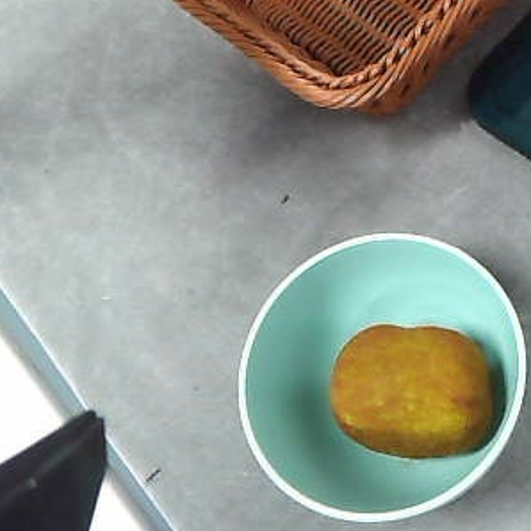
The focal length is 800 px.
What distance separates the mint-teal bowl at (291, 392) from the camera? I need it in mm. 364 millimeters
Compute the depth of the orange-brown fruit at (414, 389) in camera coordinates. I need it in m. 0.325 meters
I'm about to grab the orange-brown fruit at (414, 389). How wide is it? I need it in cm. 7.0 centimeters
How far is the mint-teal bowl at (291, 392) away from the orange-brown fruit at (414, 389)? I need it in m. 0.066 meters
